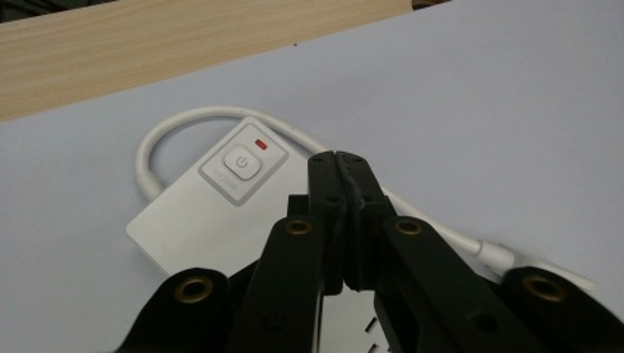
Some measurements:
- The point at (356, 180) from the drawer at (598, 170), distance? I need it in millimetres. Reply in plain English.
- I don't see the drawer anywhere in the frame.
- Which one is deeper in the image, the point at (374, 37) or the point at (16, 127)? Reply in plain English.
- Looks like the point at (374, 37).
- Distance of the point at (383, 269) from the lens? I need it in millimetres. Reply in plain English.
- 75 mm from the camera.
